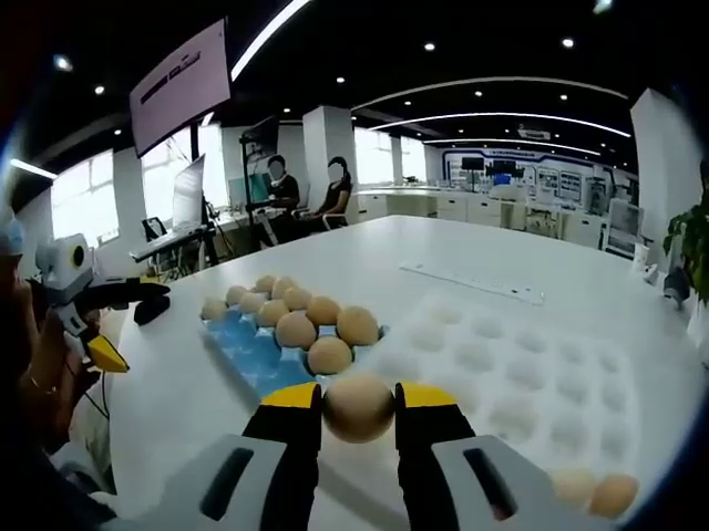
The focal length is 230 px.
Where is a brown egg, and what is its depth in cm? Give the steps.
Pixel: (358, 329)
Opposite edges: (337, 326), (377, 326)
Size in pixels = 377 - 337 = 40 px
True size ≈ 4.0 cm
Distance = focal length · true size / size in pixels = 230 · 4.0 / 40 = 23.0 cm
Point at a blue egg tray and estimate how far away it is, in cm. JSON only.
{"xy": [269, 365], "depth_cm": 20.1}
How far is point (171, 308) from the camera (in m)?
0.37
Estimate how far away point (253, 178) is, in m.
1.66
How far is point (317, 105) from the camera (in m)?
3.83
